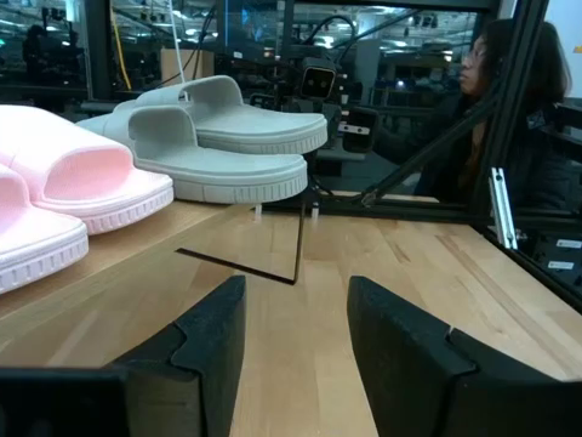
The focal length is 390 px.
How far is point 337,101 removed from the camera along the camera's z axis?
1.864 ft

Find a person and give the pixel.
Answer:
(534, 71)

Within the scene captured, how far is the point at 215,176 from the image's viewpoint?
274mm

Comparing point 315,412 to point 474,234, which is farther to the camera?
point 474,234

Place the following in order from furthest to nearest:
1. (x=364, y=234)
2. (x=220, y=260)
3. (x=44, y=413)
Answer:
(x=364, y=234) → (x=220, y=260) → (x=44, y=413)

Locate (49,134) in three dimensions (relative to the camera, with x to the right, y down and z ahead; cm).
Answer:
(-14.1, -4.9, 21.8)

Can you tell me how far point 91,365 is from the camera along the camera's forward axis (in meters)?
0.324

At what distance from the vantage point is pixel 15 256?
0.472 feet

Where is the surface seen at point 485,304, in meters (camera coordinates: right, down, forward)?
(0.237, 0.105, 0.500)

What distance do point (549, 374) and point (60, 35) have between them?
3786 millimetres

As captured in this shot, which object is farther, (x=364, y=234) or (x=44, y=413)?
(x=364, y=234)

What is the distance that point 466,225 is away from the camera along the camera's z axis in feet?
2.578

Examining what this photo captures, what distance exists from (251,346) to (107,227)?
21.8 centimetres

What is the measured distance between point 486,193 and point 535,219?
11.8cm

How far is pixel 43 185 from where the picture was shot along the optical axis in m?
0.187

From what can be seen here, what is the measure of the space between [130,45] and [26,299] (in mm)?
2797

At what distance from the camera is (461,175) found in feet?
2.693

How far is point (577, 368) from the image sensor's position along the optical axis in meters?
0.397
